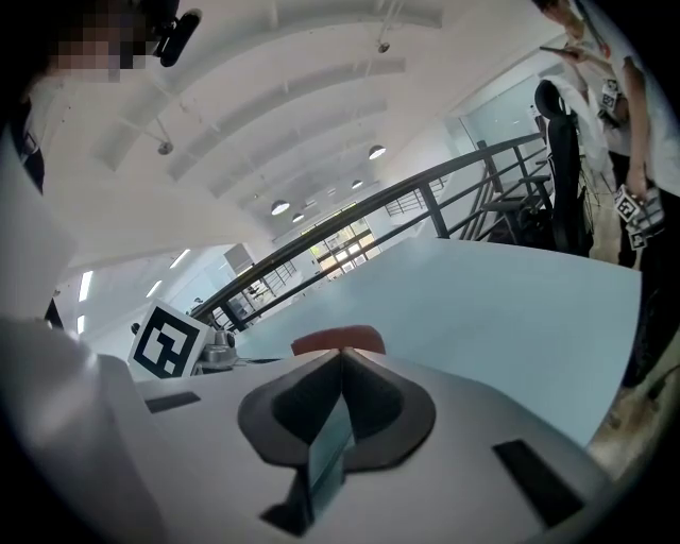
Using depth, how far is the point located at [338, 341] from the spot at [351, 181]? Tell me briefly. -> Roughly 759 centimetres.
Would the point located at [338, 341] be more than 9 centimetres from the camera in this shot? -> yes
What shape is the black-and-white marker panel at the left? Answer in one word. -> Square
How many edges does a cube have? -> 12 edges
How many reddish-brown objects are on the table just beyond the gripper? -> One
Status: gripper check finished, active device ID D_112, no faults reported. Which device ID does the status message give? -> D_112
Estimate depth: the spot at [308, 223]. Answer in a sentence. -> The depth is 720 centimetres.
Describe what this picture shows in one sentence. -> A fisheye view over a gripper shows a pale table with a reddish-brown object on it, beside a dark railing in a bright white hall, with people standing nearby.
